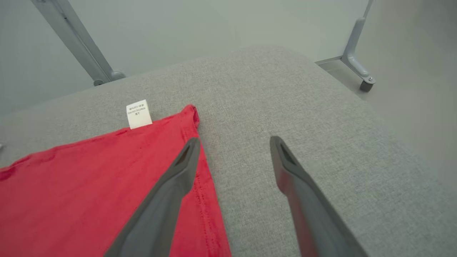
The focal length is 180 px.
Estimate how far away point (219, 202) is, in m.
0.162
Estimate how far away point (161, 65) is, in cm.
61.8
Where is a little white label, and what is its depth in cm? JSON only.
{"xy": [138, 114], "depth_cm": 21.5}
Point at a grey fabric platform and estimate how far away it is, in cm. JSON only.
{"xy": [286, 106], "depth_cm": 23.4}
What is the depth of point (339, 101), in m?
0.241
